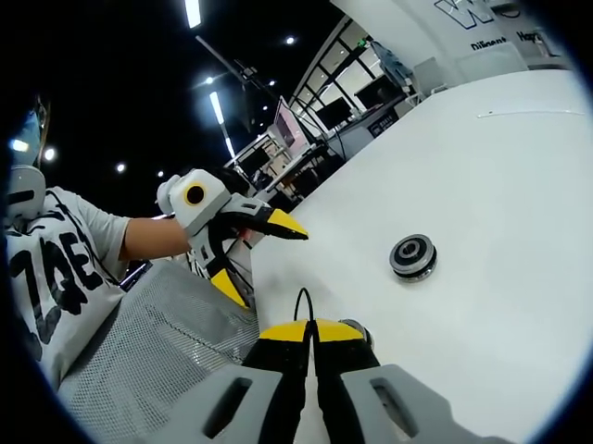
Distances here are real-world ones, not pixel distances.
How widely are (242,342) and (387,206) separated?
0.916ft

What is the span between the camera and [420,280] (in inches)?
5.56

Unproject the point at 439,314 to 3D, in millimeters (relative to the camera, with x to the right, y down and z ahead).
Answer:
(96, 62, 106)

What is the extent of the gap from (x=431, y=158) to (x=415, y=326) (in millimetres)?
289

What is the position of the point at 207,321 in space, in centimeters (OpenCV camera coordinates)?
(-13.1, 12.7, 22.0)

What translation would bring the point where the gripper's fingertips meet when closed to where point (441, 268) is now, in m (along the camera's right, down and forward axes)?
(0.111, -0.027, 0.008)

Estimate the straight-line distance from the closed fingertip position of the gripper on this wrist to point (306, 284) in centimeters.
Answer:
13.5

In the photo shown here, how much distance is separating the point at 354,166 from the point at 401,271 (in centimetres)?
49.1

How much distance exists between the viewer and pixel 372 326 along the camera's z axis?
0.140 m

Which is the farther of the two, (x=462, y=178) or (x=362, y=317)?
(x=462, y=178)

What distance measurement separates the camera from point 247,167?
321.2 centimetres

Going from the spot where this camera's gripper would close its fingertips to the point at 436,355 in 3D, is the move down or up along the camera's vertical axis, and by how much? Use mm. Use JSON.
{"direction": "down", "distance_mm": 20}

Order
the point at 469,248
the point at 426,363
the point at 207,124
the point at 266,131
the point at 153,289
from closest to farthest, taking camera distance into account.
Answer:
the point at 426,363 → the point at 469,248 → the point at 153,289 → the point at 207,124 → the point at 266,131

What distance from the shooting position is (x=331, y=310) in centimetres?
18.9

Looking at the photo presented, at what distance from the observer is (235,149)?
181.04 inches

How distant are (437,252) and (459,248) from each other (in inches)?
0.85

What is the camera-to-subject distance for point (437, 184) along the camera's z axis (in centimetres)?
21.6

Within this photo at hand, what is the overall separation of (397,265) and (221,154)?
5.121m

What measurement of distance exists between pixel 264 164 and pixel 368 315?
11.174ft

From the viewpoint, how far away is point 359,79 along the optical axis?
2.737m

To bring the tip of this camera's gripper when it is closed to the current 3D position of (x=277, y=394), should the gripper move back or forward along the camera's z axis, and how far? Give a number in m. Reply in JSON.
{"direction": "back", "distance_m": 0.082}

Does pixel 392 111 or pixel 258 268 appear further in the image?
pixel 392 111

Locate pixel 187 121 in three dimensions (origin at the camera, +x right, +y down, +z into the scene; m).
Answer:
(-2.085, -1.899, 2.680)

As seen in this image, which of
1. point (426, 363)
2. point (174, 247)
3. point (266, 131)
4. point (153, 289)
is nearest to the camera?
point (426, 363)

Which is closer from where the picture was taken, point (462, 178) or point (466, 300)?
point (466, 300)

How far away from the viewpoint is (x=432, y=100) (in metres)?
0.609

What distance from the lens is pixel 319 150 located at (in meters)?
0.744
